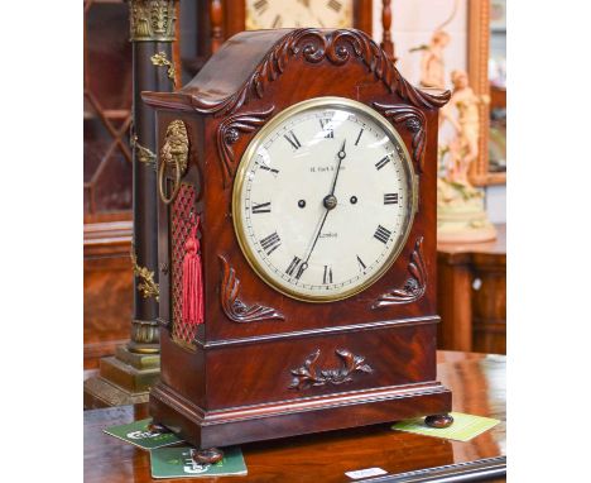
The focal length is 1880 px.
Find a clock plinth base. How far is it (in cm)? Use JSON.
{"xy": [294, 412], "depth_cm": 196.2}
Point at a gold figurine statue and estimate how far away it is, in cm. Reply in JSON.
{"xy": [457, 168], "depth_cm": 420.4}
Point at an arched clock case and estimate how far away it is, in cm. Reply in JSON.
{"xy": [241, 299], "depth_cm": 193.2}
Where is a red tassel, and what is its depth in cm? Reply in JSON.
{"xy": [192, 280], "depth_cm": 191.7}
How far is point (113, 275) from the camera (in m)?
3.86
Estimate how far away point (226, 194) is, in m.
1.91
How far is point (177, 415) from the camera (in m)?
1.98
